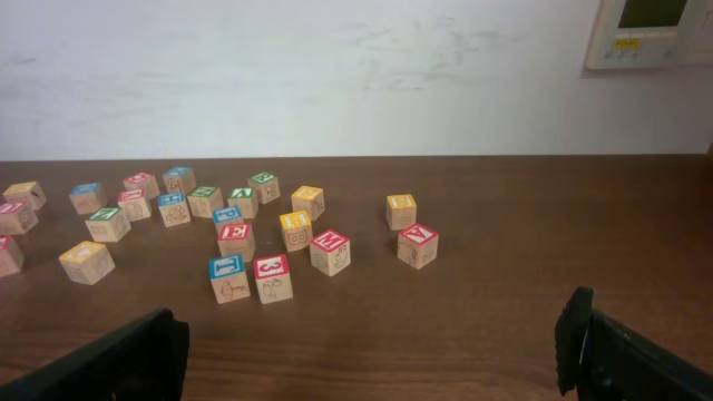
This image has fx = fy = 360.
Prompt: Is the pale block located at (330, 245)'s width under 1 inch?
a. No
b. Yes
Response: a

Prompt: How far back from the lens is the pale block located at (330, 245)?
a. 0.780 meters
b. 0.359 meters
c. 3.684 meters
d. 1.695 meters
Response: b

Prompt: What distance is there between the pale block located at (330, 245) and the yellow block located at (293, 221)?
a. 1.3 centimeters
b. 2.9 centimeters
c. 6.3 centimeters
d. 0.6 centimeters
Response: c

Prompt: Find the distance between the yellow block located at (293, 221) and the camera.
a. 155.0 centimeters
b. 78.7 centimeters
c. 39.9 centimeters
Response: c

